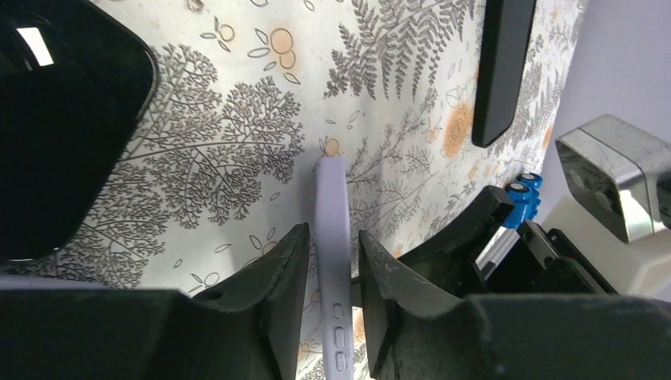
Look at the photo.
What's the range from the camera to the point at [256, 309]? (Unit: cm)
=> 6.3 centimeters.
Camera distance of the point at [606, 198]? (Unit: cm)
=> 13.6 centimeters.
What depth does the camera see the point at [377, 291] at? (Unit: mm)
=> 82 millimeters.
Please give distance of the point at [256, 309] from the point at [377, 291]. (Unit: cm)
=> 3.1 centimeters.
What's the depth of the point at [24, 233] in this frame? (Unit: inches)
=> 3.6 inches.
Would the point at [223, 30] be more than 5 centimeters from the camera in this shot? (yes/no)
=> Yes.
